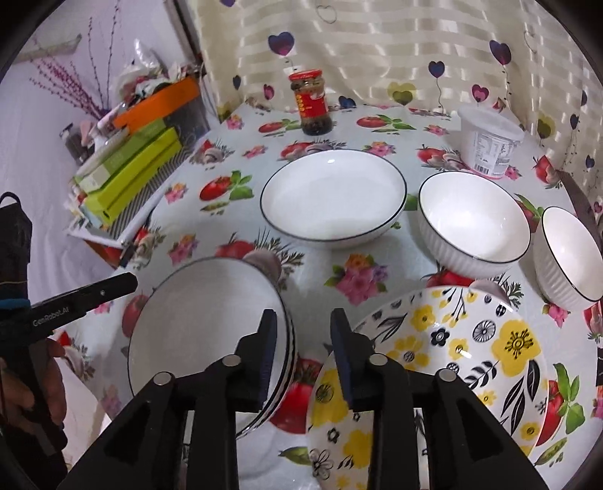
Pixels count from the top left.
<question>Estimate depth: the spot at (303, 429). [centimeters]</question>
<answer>14.7cm</answer>
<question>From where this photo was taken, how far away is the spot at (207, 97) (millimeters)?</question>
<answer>569mm</answer>
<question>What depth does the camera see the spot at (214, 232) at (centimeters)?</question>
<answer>31.1cm</answer>
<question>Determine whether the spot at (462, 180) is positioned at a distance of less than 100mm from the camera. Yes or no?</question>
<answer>No</answer>
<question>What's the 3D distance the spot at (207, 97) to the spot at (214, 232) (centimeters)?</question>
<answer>56.6cm</answer>
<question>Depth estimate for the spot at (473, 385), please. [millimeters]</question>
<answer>124mm</answer>
